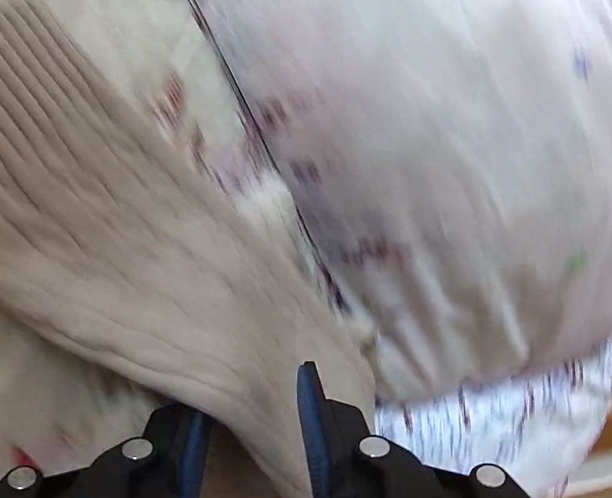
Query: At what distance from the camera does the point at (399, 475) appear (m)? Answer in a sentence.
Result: The point at (399, 475) sits 0.063 m from the camera.
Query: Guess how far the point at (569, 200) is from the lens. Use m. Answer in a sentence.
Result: In this image, the depth of the point at (569, 200) is roughly 0.181 m.
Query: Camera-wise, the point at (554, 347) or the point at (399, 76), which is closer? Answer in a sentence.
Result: Comparing how far the point at (554, 347) and the point at (399, 76) are from the camera, the nearer is the point at (399, 76).
